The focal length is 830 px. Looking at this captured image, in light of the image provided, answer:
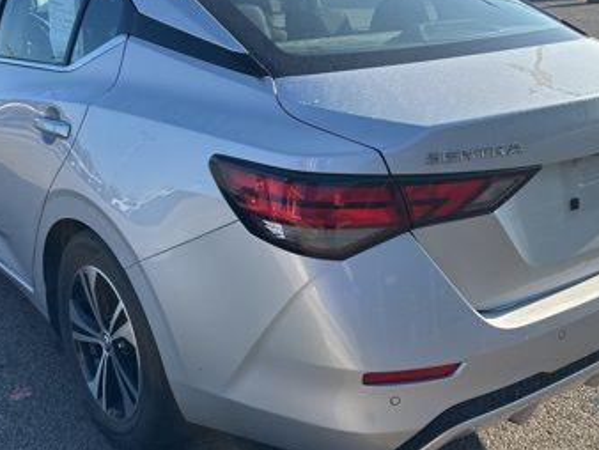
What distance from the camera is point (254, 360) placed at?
2128 mm

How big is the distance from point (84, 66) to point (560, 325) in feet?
5.68

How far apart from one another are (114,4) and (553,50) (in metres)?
1.46

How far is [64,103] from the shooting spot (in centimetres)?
275

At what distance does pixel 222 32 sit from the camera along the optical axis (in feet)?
8.03

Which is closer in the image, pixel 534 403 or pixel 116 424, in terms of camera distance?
pixel 534 403

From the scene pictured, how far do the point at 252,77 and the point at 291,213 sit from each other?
20.0 inches

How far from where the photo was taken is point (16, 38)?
3283mm

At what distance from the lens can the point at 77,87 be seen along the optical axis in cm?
274

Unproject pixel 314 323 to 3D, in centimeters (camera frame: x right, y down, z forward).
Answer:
(4, 23, 198)

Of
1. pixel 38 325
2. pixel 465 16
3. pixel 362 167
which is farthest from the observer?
pixel 38 325

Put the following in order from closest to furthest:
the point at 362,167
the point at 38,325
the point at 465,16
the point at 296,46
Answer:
the point at 362,167 → the point at 296,46 → the point at 465,16 → the point at 38,325

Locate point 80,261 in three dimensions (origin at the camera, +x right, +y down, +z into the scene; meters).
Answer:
(-0.73, 0.12, 2.75)

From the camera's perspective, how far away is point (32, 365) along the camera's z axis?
339 cm

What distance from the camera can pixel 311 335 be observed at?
1.99 m

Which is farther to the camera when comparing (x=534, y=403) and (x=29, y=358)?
(x=29, y=358)

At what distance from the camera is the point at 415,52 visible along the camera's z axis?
2.56m

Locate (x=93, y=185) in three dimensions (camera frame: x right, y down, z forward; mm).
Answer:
(-631, -122, 2535)

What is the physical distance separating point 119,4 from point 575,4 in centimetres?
2034

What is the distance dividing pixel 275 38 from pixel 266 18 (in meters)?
0.14

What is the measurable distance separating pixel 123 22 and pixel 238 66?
0.60m

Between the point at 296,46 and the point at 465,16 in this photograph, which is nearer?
the point at 296,46

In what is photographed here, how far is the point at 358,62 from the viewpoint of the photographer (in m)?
2.41
